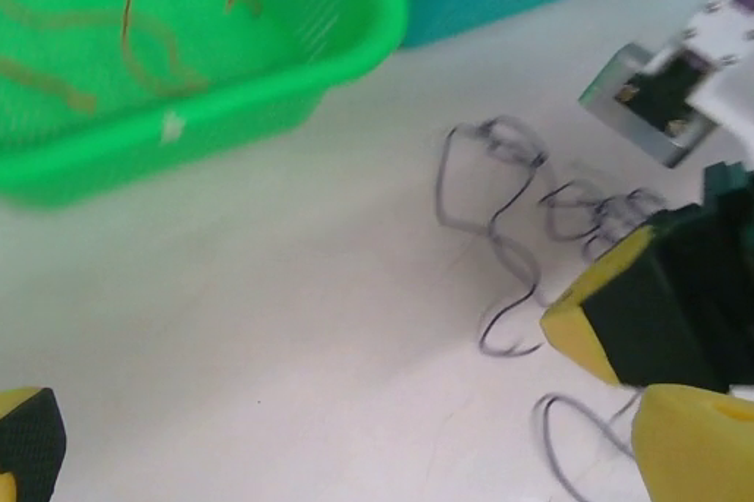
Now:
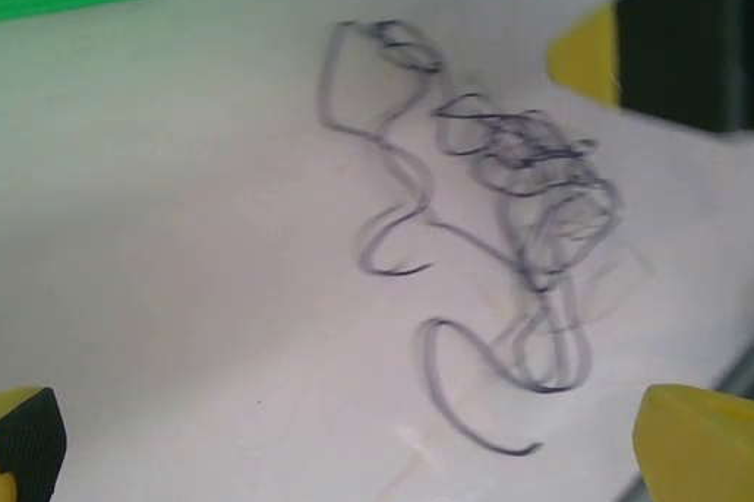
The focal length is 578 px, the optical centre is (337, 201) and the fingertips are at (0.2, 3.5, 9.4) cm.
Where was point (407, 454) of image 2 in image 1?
out of view
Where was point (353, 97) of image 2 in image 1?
[464, 195]
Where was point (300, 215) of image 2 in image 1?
[422, 306]
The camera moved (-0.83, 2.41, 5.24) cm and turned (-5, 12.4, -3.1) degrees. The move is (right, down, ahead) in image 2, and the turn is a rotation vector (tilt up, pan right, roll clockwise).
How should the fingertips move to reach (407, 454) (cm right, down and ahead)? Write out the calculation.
In image 1: out of view, so can't triangulate
Estimated depth ≈ 25.7 cm
Right of the camera ≈ 3.1 cm
Down from the camera ≈ 11.4 cm
Offset = (right, down, depth) − fingertips = (3.1, 11.4, 25.7) − (0.2, 3.5, 9.4) = (2.9, 7.9, 16.3) cm
Is that point where the fingertips would close? no
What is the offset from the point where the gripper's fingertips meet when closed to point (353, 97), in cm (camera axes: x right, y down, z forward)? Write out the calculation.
In image 1: (464, 195)
Lens distortion: small
Without the rotation = (464, 195) rotated by (5, -12.4, 3.1) degrees = (339, 148)
Shift in y = 148 − 97 = 51 px
Pixels from centre = 148 − 201 = -53 px
Depth = (focal length × move down − pixels from centre × move ahead) ÷ shift = (578 × 2.41 − (-53) × 5.24) ÷ 51 = (1392.98 − (-277.72)) ÷ 51 = 1670.7 ÷ 51 = 32.8 cm
Right of the camera = (x − centre x) × depth ÷ focal length = (353 − 337) × 32.8 ÷ 578 = 0.9 cm
Down from the camera = (y − centre y) × depth ÷ focal length = (97 − 201) × 32.8 ÷ 578 = -5.9 cm
Offset = (right, down, depth) − fingertips = (0.9, -5.9, 32.8) − (0.2, 3.5, 9.4) = (0.7, -9.4, 23.4) cm
Is that point where the fingertips would close? no
